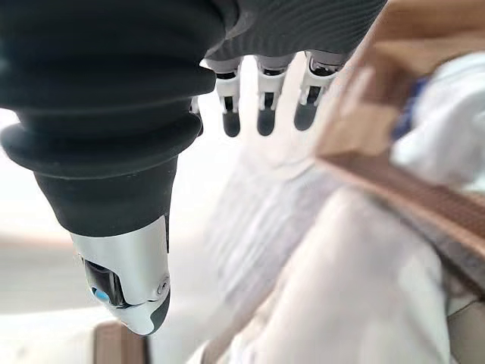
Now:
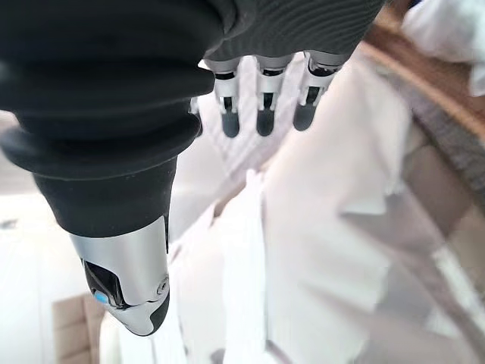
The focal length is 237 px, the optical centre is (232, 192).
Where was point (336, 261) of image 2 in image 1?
out of view
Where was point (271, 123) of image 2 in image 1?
on the gripper
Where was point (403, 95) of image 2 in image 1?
[419, 227]
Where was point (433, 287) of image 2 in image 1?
out of view
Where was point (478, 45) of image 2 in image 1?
out of view
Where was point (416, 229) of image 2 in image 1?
out of view
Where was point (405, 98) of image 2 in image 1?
[422, 231]
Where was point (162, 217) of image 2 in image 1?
on the gripper
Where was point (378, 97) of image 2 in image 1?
[389, 231]
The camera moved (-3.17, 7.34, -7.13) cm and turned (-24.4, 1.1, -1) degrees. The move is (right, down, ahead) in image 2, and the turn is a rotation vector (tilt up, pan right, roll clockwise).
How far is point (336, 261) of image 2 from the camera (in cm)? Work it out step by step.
In image 1: out of view, so can't triangulate
Depth: about 33.4 cm
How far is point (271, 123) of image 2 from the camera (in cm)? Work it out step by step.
In image 1: it moves with the camera, so can't triangulate
Depth: about 16.6 cm
